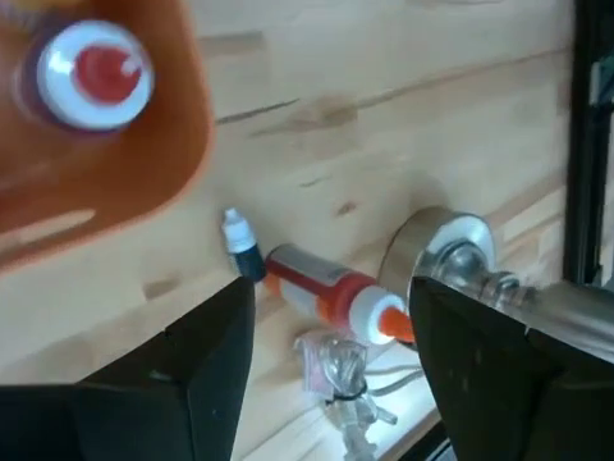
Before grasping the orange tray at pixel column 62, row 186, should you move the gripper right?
No

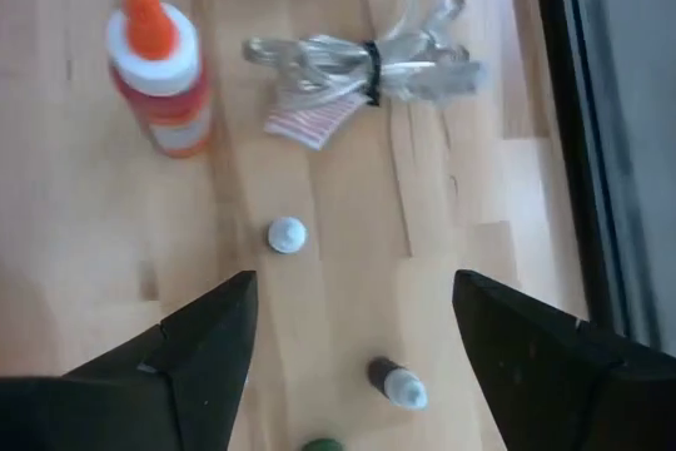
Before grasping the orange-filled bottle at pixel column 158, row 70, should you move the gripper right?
No

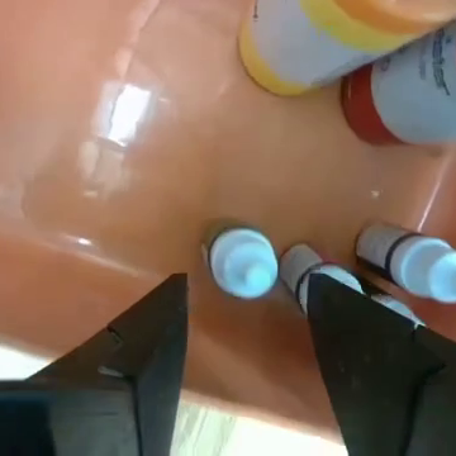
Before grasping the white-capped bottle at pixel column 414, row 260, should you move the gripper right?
Yes

